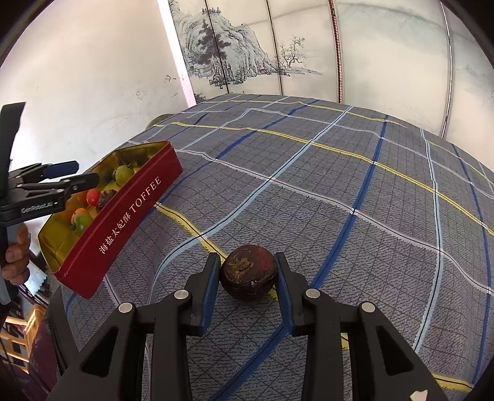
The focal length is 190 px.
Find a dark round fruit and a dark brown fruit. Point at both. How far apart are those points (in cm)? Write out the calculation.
Dark round fruit: at (247, 273), depth ≈ 9.9 cm
Dark brown fruit: at (107, 195), depth ≈ 23.3 cm
Gap in the image plane ≈ 21.8 cm
Depth gap = 23.3 − 9.9 = 13.4 cm
Total distance = √(gap in the image plane² + depth gap²) = √(21.8² + 13.4²) = 25.6 cm
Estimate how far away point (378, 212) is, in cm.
15.9
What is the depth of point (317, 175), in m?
0.215
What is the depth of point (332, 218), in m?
0.166
